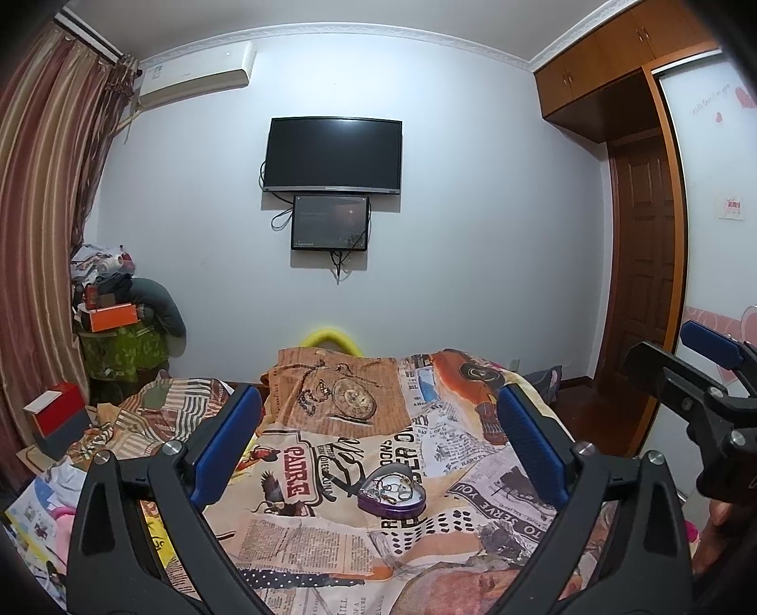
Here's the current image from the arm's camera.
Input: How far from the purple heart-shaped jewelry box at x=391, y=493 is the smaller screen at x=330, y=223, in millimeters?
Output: Approx. 1303 mm
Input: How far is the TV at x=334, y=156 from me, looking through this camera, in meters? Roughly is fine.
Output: Approx. 1.38 m
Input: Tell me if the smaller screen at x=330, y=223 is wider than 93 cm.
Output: No
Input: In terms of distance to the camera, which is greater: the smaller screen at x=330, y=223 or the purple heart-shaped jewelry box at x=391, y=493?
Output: The smaller screen
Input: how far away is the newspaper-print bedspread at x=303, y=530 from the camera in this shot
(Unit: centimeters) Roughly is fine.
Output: Approx. 30 cm
